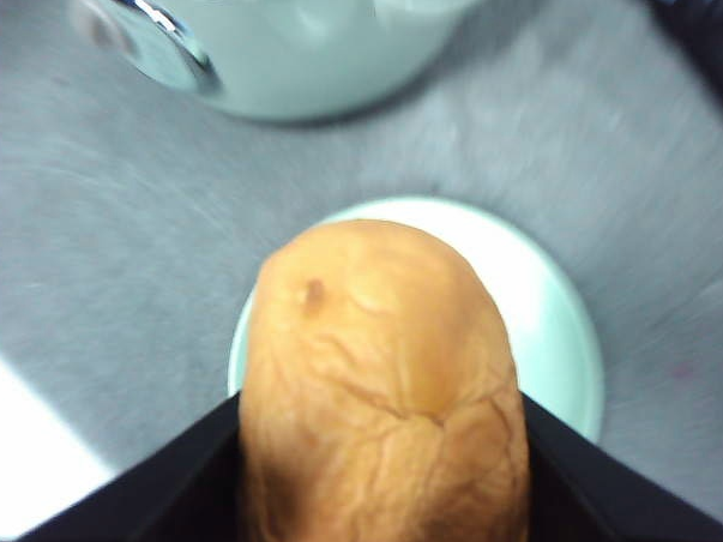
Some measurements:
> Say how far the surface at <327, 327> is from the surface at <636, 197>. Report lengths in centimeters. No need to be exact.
About 32 cm.
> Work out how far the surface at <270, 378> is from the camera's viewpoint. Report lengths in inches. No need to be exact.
About 3 in.
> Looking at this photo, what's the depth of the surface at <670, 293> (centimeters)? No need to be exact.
About 32 cm.
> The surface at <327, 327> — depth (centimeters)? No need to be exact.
About 9 cm.
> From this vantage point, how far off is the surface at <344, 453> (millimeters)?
About 78 mm.
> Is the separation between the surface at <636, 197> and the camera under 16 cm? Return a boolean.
False
